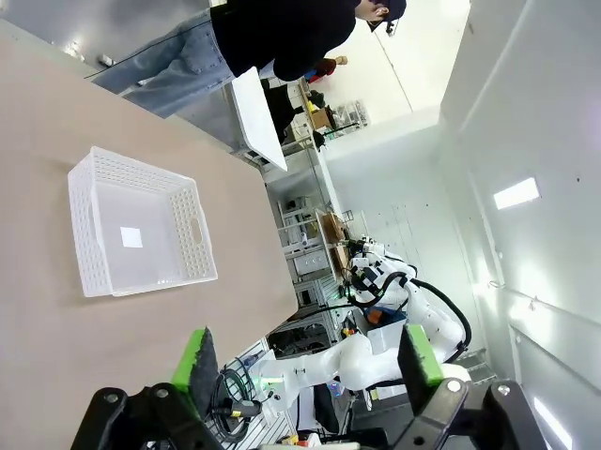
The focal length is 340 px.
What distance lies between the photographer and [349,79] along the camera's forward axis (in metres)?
4.031

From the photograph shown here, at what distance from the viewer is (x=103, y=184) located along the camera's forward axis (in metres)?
0.509

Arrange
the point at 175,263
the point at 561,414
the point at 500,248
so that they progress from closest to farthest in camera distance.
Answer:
the point at 175,263 → the point at 561,414 → the point at 500,248

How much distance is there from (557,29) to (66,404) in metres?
2.856

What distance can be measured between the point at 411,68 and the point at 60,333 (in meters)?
4.423

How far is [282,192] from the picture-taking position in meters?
4.287

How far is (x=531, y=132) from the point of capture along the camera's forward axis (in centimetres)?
238.0

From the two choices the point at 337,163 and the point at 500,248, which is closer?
the point at 500,248

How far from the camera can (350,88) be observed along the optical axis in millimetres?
4066

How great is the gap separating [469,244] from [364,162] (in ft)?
6.345

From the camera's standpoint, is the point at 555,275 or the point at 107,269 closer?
the point at 107,269

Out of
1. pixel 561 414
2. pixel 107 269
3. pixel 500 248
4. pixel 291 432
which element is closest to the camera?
pixel 107 269

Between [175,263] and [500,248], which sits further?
[500,248]

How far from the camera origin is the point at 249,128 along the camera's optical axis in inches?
55.49

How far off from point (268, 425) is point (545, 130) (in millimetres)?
2801

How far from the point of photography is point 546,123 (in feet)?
6.958

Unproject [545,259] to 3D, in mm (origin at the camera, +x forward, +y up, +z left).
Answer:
(2648, -278, -2328)

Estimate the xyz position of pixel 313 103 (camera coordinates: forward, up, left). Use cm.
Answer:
(388.0, 151.3, -15.2)

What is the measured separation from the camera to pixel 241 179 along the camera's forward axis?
1130mm

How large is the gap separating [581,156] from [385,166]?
10.151ft

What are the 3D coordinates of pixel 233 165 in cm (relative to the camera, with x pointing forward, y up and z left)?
(109.6, 21.3, 22.1)

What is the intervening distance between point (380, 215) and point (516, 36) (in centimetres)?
316.4

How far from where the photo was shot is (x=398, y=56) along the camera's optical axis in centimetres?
378.0
